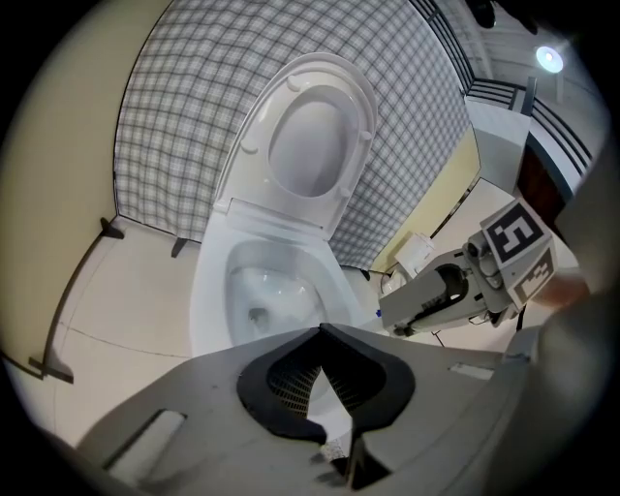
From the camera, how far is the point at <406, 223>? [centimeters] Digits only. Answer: 111.9
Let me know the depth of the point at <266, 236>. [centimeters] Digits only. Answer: 36.8
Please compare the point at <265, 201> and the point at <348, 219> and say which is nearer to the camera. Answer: point at <265, 201>
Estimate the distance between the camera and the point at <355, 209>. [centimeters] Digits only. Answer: 86.2
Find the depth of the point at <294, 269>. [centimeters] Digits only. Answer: 45.2
